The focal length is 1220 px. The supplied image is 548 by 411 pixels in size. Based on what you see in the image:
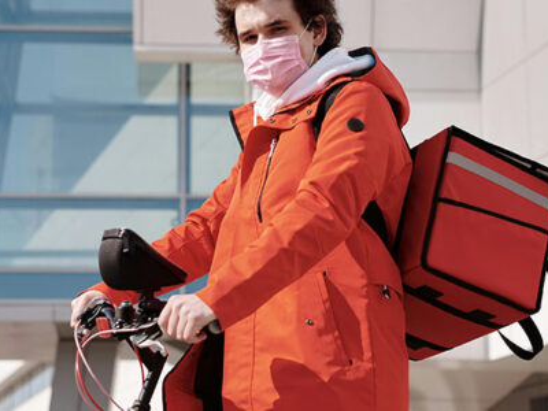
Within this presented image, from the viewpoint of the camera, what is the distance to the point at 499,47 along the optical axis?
550 inches

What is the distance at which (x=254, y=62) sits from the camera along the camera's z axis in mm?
3102

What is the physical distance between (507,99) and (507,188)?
11.0m

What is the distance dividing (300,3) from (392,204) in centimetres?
64

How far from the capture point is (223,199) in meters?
3.34

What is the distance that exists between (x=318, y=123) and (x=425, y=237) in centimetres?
40

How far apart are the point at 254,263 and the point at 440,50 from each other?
12.3m

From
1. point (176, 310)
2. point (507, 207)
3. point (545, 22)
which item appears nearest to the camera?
point (176, 310)

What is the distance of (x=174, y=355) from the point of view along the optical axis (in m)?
13.3

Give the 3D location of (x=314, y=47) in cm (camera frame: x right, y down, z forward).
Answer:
(11, -42, 323)

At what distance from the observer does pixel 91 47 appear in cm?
1461

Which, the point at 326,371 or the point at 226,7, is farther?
the point at 226,7

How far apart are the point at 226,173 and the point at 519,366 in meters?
3.96

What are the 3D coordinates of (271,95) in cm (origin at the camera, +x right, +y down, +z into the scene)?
(-1, -29, 318)

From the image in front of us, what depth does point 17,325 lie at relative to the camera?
44.1 feet

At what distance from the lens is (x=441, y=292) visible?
111 inches

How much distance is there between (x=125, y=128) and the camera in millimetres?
14105

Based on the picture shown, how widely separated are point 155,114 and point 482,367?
4741mm

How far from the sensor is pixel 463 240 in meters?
2.79

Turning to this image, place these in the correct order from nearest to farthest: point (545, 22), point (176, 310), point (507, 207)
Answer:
point (176, 310)
point (507, 207)
point (545, 22)

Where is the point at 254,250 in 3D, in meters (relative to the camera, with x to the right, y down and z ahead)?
(-0.04, 0.09, 2.56)

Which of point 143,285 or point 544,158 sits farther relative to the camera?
point 544,158

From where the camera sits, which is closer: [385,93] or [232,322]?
[232,322]
